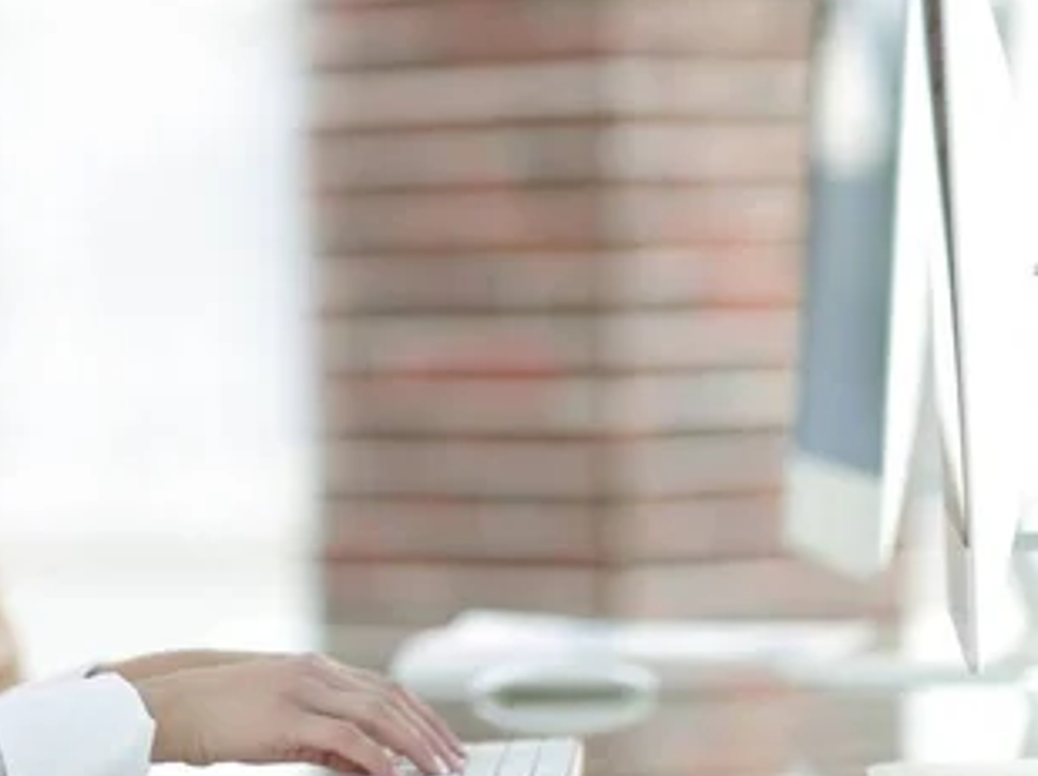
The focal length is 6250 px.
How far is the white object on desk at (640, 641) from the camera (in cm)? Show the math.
Edges: (392, 669), (869, 623)
Actual size: about 30.1 cm
Apparent size = sqrt((869 - 392)^2 + (669 - 623)^2) = 479 px
Distance from the camera = focal length * actual size / apparent size = 6250 * 30.1 / 479 = 392.7 cm
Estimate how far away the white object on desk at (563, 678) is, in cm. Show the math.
Edges: (466, 685), (659, 679)
Actual size: about 11.5 cm
Apparent size = sqrt((659 - 466)^2 + (685 - 679)^2) = 193 px
Distance from the camera = focal length * actual size / apparent size = 6250 * 11.5 / 193 = 372.4 cm
